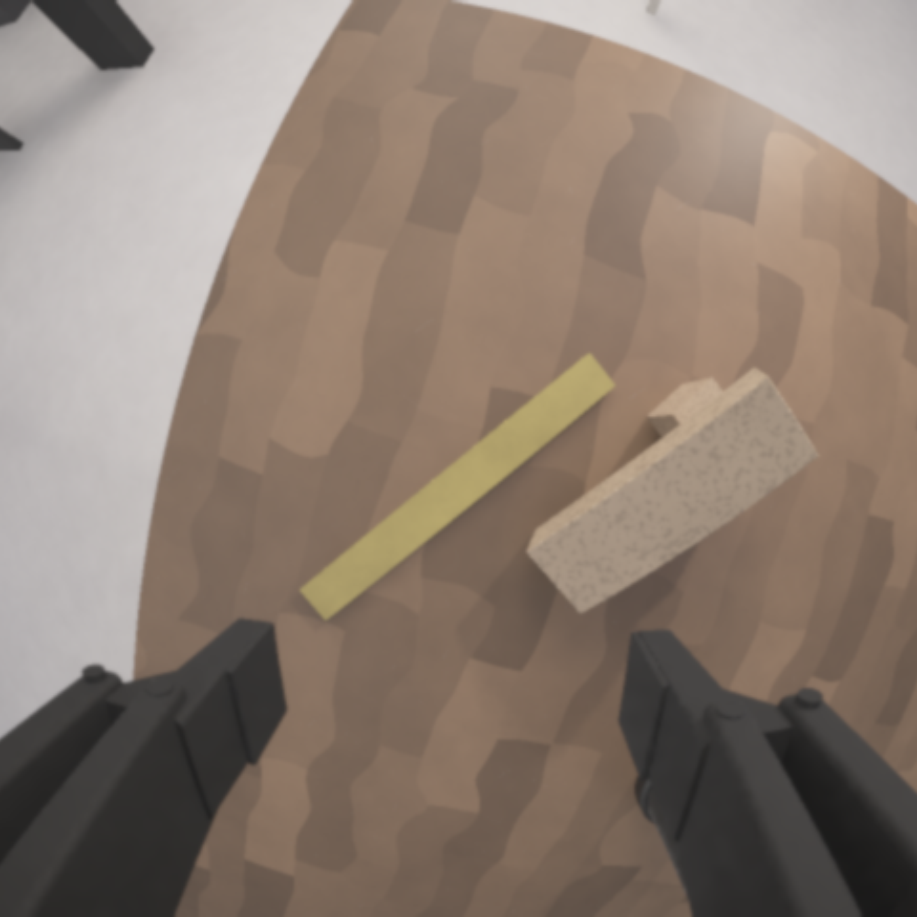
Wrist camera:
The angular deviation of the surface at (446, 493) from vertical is 90 degrees.
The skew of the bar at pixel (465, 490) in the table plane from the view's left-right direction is 39 degrees.
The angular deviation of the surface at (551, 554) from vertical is 66 degrees.
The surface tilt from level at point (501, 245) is 0 degrees.
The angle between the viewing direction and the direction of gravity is 3 degrees.
